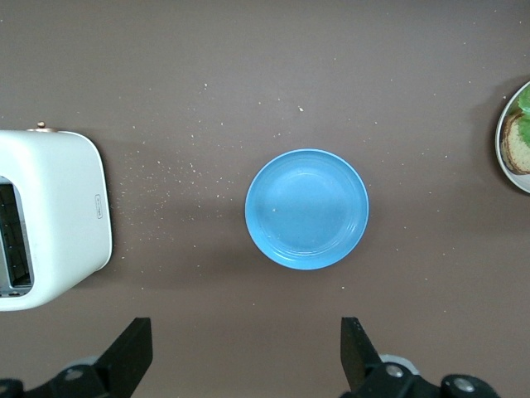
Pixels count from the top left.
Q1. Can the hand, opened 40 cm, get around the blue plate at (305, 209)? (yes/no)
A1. yes

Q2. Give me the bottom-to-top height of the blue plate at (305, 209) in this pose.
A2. approx. 2.1 cm

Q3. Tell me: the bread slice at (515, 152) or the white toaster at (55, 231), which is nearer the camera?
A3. the white toaster

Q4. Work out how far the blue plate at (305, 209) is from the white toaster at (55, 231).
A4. approx. 35.4 cm

